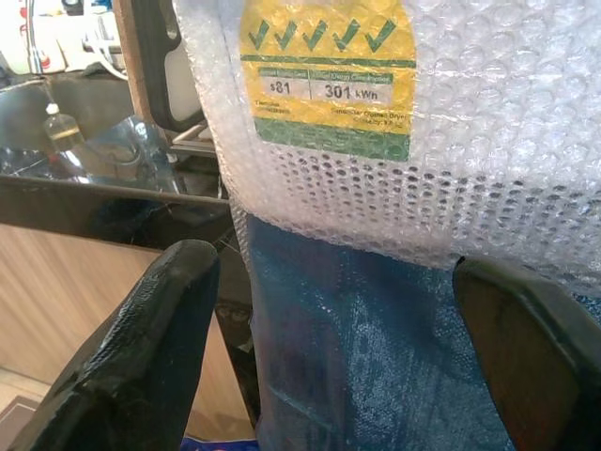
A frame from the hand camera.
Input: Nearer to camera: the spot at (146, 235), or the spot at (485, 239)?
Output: the spot at (485, 239)
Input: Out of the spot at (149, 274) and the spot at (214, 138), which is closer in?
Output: the spot at (149, 274)
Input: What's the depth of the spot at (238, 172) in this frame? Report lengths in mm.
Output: approx. 234 millimeters
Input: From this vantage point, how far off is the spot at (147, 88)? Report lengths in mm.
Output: approx. 346 millimeters
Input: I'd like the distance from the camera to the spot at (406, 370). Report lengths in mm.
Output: approx. 270 millimeters
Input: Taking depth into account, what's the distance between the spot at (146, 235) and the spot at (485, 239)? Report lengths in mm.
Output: approx. 428 millimeters
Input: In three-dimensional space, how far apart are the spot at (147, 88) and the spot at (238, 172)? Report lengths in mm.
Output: approx. 179 millimeters
